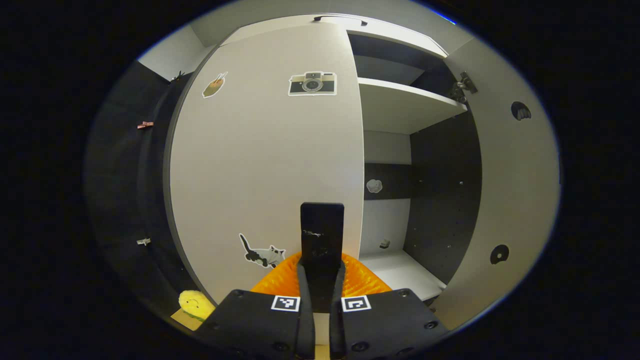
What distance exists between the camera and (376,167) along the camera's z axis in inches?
18.58

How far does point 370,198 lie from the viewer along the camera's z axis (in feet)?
1.575

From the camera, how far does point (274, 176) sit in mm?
152

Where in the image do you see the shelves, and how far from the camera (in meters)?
(400, 102), 0.242 meters

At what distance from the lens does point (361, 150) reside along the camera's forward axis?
5.82 inches

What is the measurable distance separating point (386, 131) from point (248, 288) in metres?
0.545

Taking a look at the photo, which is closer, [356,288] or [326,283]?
[356,288]

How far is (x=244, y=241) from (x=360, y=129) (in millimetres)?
184

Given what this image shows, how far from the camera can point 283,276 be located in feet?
0.298

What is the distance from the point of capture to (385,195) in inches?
18.81

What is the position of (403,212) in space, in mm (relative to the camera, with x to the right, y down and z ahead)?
(287, 114, 479)

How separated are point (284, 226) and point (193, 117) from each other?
20.7 centimetres

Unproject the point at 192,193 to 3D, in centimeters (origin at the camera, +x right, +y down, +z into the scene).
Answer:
(-15.9, 1.6, 15.6)

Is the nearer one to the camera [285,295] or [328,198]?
[285,295]

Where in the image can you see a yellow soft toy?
(195, 303)

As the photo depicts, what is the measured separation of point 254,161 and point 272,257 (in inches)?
4.73

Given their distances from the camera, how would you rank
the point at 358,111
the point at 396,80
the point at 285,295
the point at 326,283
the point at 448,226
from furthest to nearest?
the point at 396,80 > the point at 448,226 > the point at 358,111 > the point at 326,283 > the point at 285,295

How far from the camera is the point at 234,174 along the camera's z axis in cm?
15.4

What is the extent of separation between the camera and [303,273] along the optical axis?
0.096m
